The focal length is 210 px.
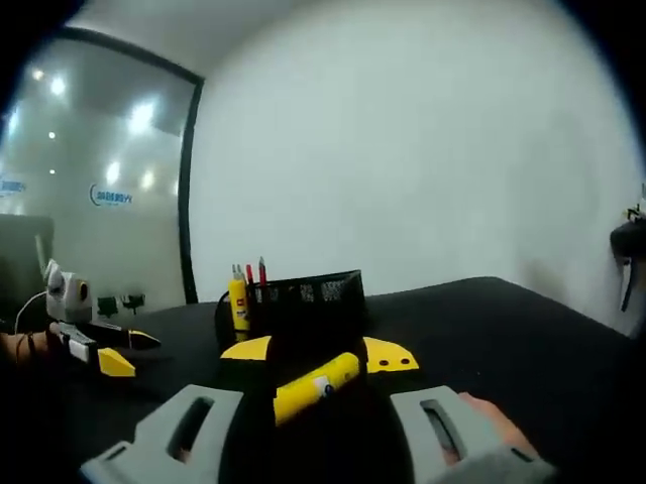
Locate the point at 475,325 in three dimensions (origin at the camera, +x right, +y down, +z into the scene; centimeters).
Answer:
(20.6, 11.2, 21.3)

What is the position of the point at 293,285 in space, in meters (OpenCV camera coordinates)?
(-0.044, 0.069, 0.326)

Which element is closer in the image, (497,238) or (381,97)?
(497,238)

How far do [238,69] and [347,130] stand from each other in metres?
0.918

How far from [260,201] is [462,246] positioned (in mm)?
689

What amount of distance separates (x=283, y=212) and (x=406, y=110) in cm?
53.8

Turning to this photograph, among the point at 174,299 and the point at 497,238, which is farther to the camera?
the point at 174,299

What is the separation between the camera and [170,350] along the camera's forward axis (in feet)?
0.898

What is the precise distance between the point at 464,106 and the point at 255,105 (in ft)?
2.782

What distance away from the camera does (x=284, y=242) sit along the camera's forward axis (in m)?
0.723

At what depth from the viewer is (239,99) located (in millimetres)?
853

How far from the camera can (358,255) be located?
62.0 centimetres

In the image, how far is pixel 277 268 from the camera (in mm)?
734

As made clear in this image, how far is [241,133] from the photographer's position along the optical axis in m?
0.827

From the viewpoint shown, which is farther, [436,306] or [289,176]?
[289,176]

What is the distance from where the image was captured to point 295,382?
0.149 meters

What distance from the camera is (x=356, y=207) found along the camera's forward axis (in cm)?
62.2
